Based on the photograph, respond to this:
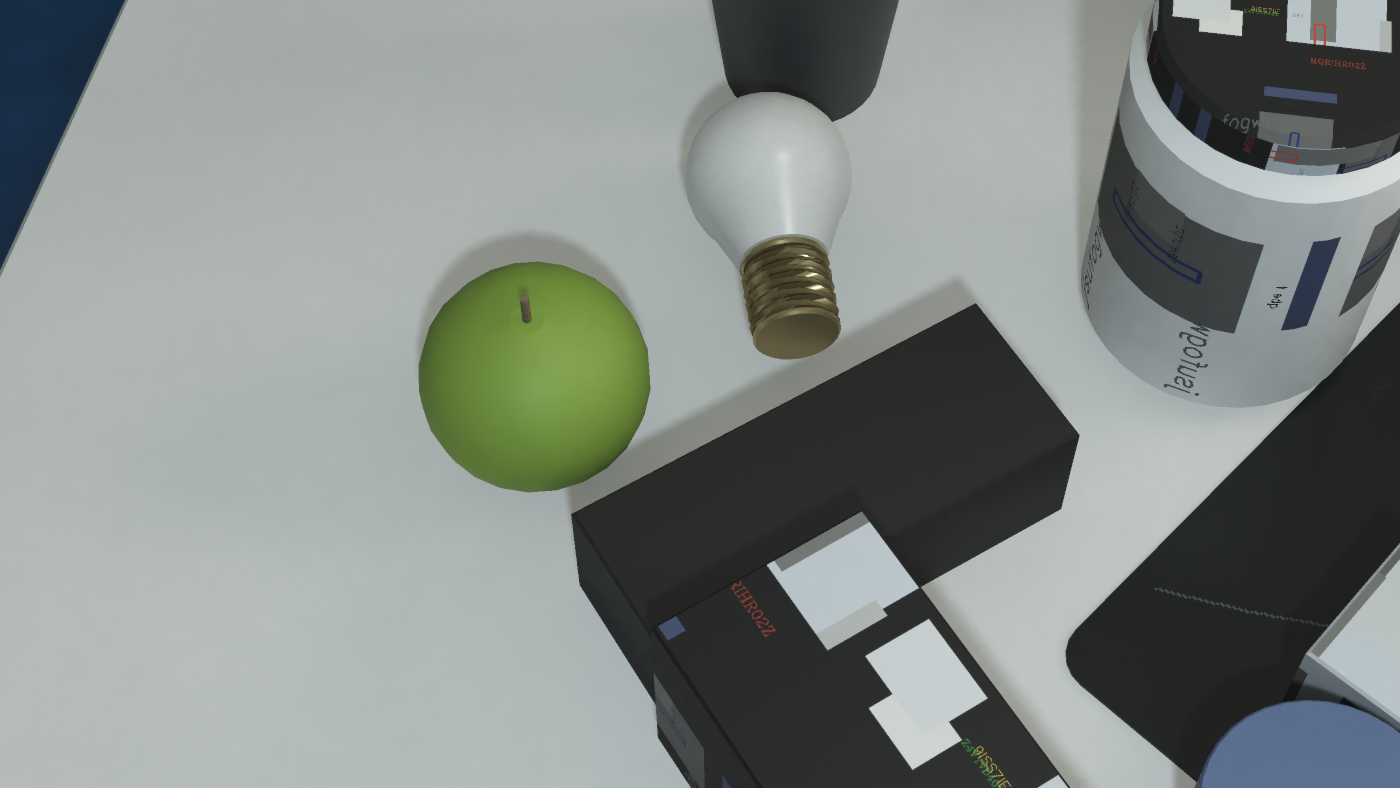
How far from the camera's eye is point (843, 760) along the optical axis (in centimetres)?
55.4

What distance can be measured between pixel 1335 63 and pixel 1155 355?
0.11m

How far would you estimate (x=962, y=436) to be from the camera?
2.061 ft

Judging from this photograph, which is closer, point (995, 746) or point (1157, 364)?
point (995, 746)

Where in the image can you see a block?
[829, 457]

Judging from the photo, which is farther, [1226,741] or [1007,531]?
[1007,531]

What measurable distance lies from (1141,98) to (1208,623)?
0.477 feet

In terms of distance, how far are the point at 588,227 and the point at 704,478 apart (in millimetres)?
123

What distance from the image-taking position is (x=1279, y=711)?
592 mm

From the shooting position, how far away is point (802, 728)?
558 millimetres

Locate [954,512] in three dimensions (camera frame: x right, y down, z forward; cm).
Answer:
(6.7, 3.1, 62.4)

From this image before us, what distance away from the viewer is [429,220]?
718 millimetres

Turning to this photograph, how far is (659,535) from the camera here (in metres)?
0.61

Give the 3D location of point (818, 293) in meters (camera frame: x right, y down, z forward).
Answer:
(0.033, -0.028, 0.665)

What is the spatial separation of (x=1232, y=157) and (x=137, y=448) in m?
0.31

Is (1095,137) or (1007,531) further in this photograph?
(1095,137)

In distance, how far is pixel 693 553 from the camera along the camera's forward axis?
611 mm

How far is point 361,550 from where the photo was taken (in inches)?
26.02
